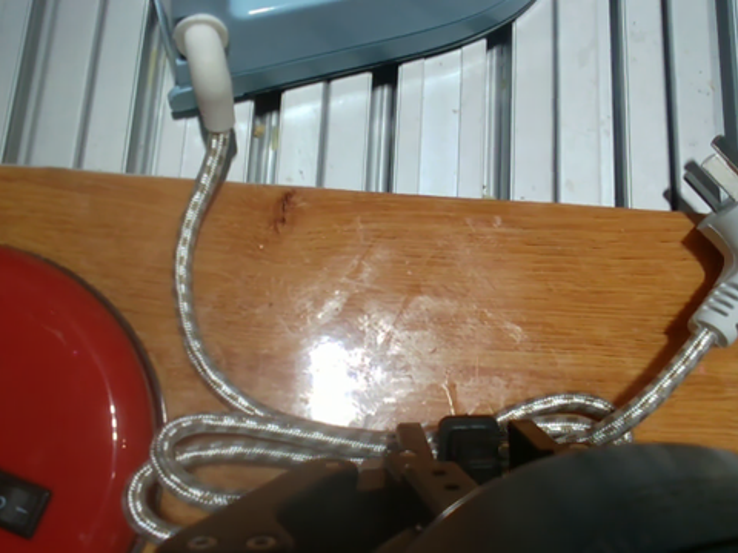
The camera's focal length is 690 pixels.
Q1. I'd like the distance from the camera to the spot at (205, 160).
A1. 24.5 centimeters

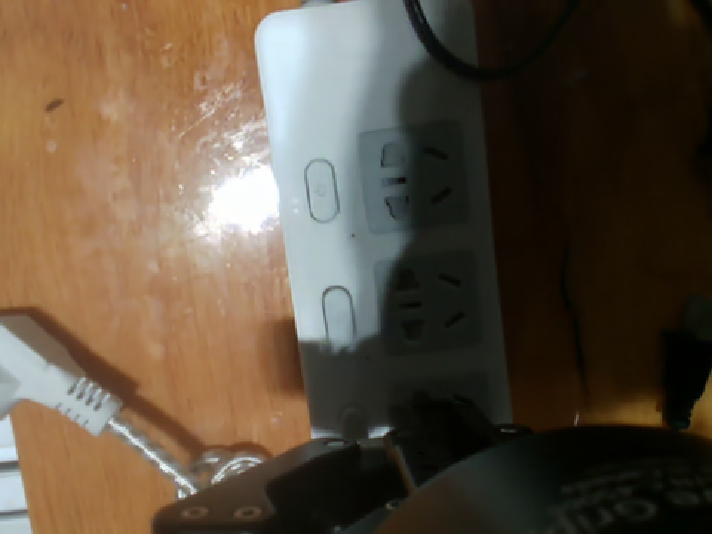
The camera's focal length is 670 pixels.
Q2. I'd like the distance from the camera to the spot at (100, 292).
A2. 24.8 centimeters

